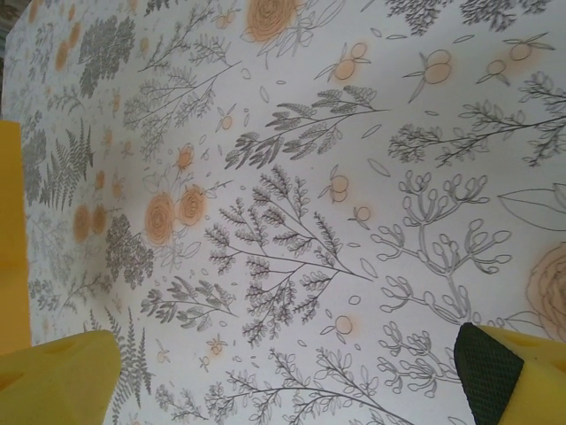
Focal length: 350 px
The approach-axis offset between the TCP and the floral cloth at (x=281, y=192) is 115 millimeters.
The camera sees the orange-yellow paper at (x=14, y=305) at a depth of 239 millimeters.
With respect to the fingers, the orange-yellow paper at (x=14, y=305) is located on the left.
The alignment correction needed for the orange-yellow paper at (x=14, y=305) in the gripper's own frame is 190 millimeters to the left and 88 millimeters down.
